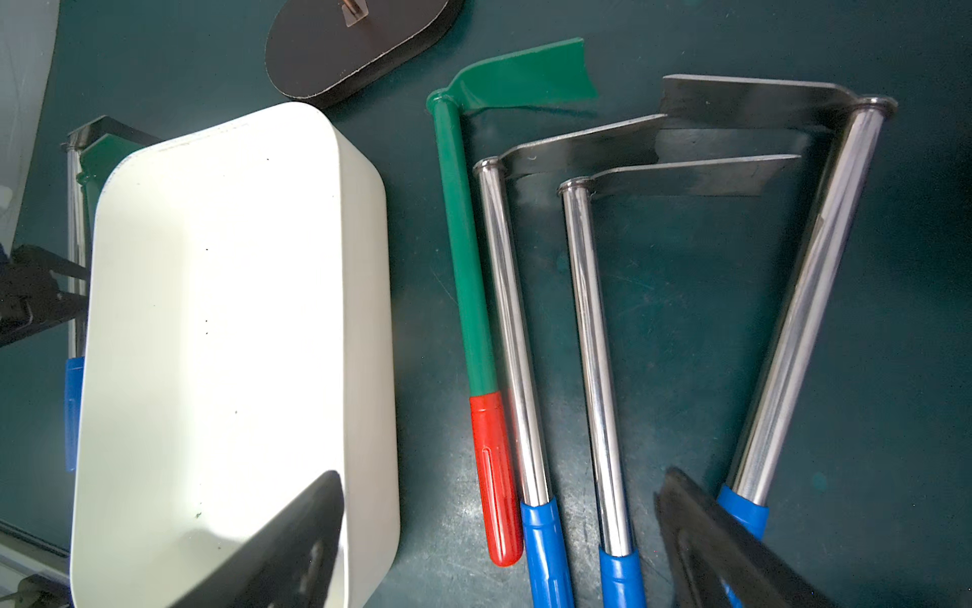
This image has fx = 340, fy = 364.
hand-cam up/down offset from the gripper axis to the blue handle at (552, 587): Down by 175 millimeters.
remaining end effector advance to the blue handle at (552, 587): 60 millimeters.
fingertip-to-shaft at (605, 450) distance: 162 millimeters.
side offset from the fingertips to the blue handle at (552, 587): Right by 37 millimeters.
